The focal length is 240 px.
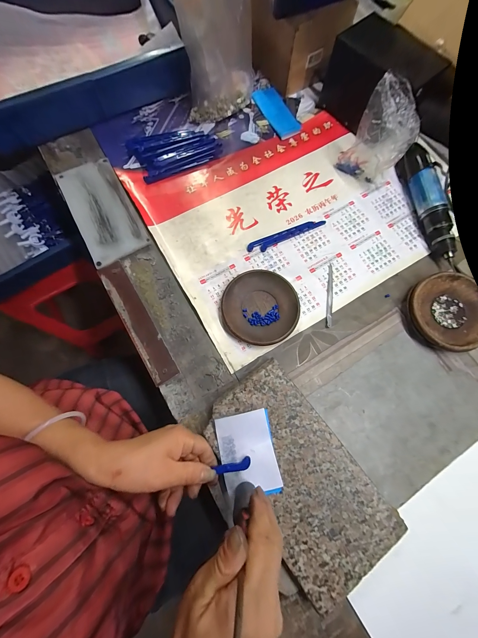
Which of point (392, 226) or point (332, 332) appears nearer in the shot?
point (332, 332)

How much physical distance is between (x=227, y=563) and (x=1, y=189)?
0.866m

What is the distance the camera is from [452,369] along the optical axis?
13.60 inches

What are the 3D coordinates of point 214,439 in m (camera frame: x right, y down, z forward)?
(-0.031, 0.149, 0.292)

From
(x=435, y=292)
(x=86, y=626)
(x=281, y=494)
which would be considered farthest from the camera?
(x=435, y=292)

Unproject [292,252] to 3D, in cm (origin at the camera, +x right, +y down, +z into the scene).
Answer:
(8.9, -11.0, 39.2)

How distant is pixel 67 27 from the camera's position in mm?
497

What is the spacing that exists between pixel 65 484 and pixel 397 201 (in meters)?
0.603

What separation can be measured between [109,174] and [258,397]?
1.479 ft

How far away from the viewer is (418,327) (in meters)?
0.347

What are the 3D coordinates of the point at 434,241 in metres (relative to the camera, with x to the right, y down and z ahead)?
(0.313, -0.124, 0.378)

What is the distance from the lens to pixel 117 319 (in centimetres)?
86.4

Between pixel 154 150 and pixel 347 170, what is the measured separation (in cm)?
35.3

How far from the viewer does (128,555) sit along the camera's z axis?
222 mm

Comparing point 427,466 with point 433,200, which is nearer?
point 427,466

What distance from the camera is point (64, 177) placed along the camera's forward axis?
1.367 feet

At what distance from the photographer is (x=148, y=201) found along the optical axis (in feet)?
1.352

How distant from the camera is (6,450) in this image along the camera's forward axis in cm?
19.1

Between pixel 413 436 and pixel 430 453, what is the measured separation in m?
0.029

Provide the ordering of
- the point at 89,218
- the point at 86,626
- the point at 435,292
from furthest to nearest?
the point at 89,218, the point at 435,292, the point at 86,626

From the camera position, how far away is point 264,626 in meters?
0.166

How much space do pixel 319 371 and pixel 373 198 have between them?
325 mm
